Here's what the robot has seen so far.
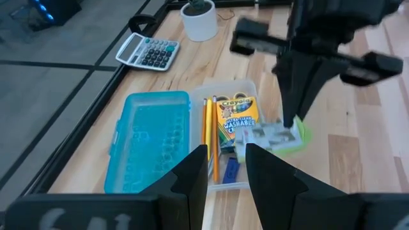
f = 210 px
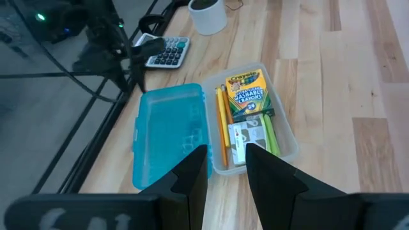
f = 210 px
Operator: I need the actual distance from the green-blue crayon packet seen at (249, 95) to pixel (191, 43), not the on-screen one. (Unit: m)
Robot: 0.299
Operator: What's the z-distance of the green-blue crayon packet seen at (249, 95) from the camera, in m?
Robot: 0.382
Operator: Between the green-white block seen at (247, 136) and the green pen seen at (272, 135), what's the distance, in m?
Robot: 0.042
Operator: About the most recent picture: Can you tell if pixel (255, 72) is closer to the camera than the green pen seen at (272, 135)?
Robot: no
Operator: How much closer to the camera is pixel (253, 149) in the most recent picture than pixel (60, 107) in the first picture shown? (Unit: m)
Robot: 1.933
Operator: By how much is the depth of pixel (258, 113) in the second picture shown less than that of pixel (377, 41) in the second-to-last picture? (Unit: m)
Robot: 0.111
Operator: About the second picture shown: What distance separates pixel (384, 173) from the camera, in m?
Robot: 0.288
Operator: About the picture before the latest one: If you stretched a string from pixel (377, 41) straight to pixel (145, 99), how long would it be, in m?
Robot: 0.559
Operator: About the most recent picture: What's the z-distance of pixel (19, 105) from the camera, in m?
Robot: 2.623
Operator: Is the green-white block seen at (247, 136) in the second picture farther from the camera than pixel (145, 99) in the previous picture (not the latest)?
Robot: no
